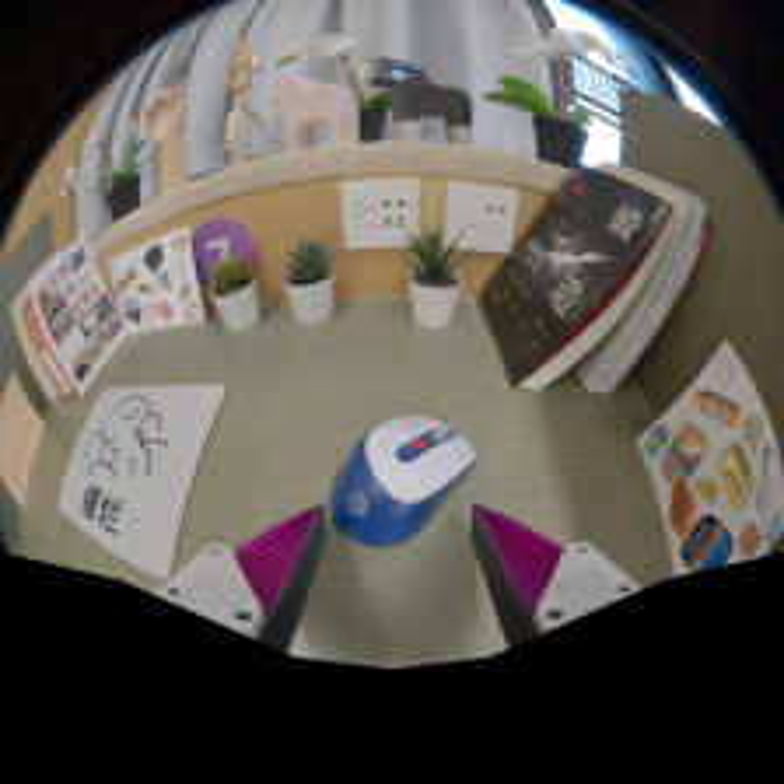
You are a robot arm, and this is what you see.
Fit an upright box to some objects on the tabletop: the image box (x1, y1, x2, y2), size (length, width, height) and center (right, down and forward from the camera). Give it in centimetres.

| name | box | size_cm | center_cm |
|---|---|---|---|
| blue and white mouse | [332, 416, 476, 546] | [9.9, 6.1, 4.2] | [0.7, 5.9, 19.9] |

